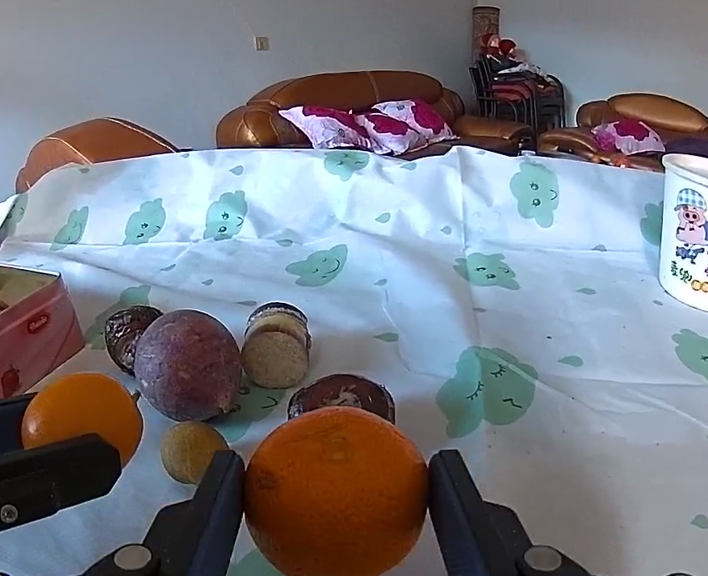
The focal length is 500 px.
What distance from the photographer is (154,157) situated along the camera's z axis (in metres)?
0.517

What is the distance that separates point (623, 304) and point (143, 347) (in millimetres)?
293

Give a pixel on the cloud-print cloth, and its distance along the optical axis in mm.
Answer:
(610,425), 197 mm

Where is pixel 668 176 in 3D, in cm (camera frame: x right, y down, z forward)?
(22.6, -8.5, 30.1)

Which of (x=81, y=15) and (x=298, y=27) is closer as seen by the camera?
(x=81, y=15)

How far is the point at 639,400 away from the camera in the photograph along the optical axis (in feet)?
0.691

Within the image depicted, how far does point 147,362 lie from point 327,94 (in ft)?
9.917

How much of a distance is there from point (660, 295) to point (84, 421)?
14.30 inches

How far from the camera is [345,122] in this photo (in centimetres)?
261.7

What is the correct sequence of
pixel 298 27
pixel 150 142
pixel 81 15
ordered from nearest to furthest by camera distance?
pixel 150 142 < pixel 81 15 < pixel 298 27

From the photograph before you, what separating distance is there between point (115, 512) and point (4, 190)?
250.7 centimetres

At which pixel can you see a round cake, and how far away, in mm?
(277, 344), 228 mm

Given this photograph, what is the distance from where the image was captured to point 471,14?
4.187 m

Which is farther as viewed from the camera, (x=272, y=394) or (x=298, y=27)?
(x=298, y=27)

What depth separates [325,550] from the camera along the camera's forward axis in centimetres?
9.7

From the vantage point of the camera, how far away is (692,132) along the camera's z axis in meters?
2.924

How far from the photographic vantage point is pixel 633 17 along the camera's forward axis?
10.648ft

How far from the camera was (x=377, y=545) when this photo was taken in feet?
0.323

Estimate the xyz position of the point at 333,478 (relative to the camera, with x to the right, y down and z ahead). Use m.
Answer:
(-0.004, 0.041, 0.102)
